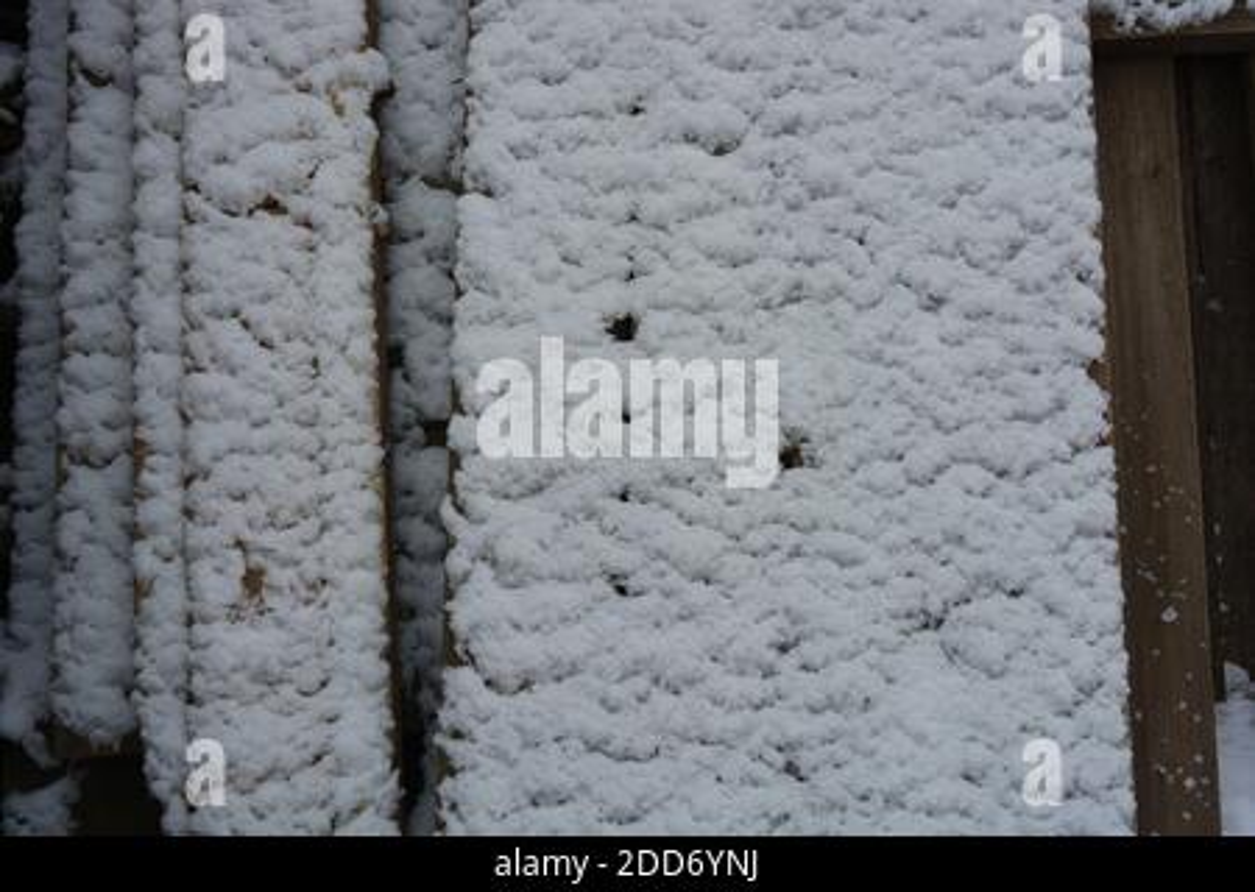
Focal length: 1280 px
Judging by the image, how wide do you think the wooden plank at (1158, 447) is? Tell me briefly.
The breadth of the wooden plank at (1158, 447) is about 0.3 feet.

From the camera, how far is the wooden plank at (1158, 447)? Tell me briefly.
The distance between the lens and the wooden plank at (1158, 447) is 5.1 feet.

